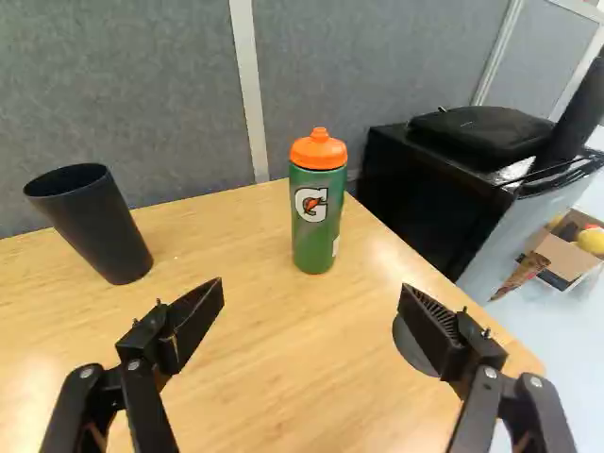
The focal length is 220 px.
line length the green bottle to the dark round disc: 19.4 cm
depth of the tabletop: 30.0 cm
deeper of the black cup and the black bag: the black bag
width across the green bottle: 7.1 cm
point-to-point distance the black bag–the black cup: 76.0 cm
